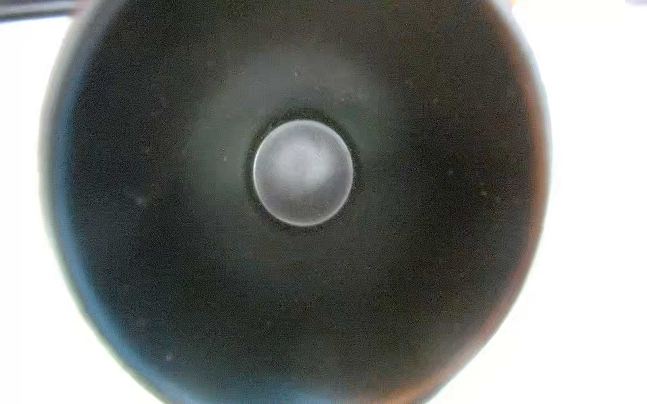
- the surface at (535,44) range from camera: 224 millimeters
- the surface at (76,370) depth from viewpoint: 169 millimeters
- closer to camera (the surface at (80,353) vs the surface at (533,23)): The surface at (80,353)
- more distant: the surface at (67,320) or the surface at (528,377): The surface at (528,377)
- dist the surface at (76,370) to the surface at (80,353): 12 millimeters
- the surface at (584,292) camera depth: 241 millimeters
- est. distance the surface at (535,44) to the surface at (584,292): 245 millimeters
